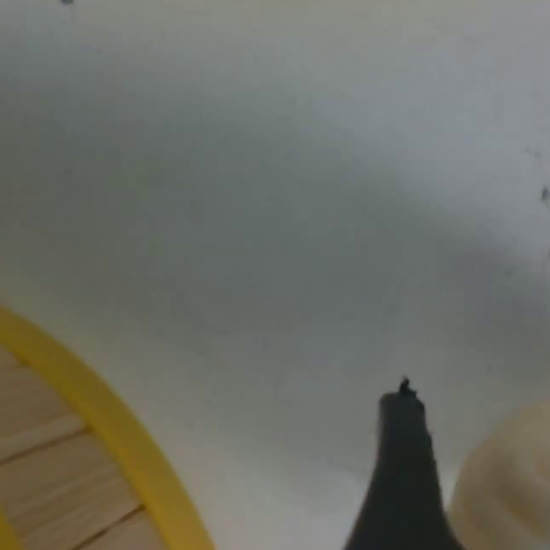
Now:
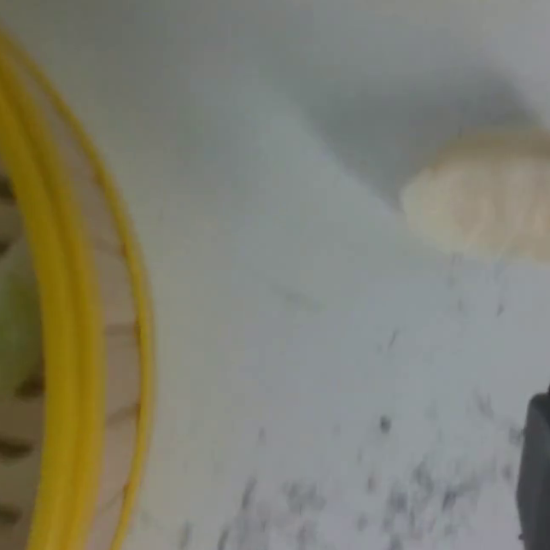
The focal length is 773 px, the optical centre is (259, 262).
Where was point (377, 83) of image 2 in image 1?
[364, 167]
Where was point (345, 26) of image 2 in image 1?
[293, 106]
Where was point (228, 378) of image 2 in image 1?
out of view
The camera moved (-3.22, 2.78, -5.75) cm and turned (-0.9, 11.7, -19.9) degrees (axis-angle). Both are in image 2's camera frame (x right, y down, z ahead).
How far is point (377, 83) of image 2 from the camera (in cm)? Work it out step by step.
Match in image 1: (364, 167)
Lens distortion: small
With the camera's turn undone = (364, 167) rotated by (0.9, -11.7, 19.9) degrees = (237, 170)
Shift in x = 237 − 377 = -140 px
Pixels from centre = 237 − 259 = -22 px
Depth = (focal length × move right − pixels from centre × move ahead) / shift = (773 × (-3.22) − (-22) × (-5.75)) / (-140) = (-2489.06 − 126.5) / (-140) = -2615.56 / (-140) = 18.7 cm
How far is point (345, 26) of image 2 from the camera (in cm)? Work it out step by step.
Match in image 1: (293, 106)
Lens distortion: small
With the camera's turn undone = (293, 106) rotated by (0.9, -11.7, 19.9) degrees = (191, 87)
Shift in x = 191 − 345 = -154 px
Pixels from centre = 191 − 259 = -68 px
Depth = (focal length × move right − pixels from centre × move ahead) / shift = (773 × (-3.22) − (-68) × (-5.75)) / (-154) = (-2489.06 − 391) / (-154) = -2880.06 / (-154) = 18.7 cm
